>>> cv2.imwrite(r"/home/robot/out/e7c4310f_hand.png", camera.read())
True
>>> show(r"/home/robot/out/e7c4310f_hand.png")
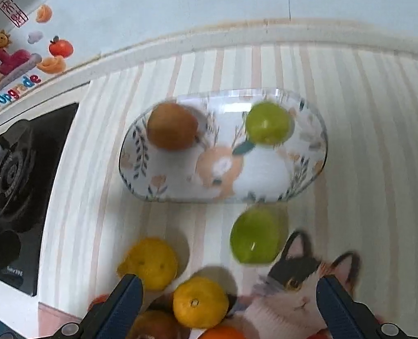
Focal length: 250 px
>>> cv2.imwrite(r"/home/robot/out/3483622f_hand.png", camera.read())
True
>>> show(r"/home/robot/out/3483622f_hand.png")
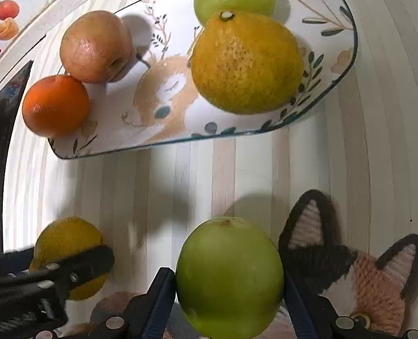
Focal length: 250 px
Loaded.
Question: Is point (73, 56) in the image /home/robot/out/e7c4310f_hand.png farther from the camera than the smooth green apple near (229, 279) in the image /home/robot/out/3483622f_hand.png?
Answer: Yes.

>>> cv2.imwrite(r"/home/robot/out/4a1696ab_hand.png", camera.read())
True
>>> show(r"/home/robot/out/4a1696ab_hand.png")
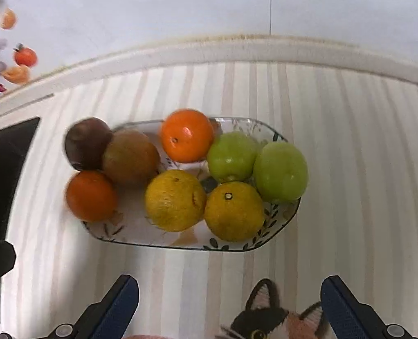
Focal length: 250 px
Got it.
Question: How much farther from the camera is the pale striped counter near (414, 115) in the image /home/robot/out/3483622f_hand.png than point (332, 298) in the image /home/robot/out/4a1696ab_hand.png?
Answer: 3.1 centimetres.

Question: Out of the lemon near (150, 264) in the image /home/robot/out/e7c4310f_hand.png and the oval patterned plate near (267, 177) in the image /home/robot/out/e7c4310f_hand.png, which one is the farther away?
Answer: The oval patterned plate.

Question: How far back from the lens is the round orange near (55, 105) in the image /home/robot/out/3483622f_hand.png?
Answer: About 17.8 centimetres.

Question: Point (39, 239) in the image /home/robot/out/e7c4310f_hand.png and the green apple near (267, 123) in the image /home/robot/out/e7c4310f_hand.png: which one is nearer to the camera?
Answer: The green apple near (267, 123) in the image /home/robot/out/e7c4310f_hand.png.

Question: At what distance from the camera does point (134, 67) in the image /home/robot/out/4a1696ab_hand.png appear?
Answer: About 41.4 centimetres.

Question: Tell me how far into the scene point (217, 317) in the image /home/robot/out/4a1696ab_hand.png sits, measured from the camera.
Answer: About 23.6 centimetres.

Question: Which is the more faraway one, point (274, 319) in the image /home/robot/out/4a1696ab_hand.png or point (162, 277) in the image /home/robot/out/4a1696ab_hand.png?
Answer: Point (162, 277) in the image /home/robot/out/4a1696ab_hand.png.

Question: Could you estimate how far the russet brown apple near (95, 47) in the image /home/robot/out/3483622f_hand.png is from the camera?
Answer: About 16.8 centimetres.

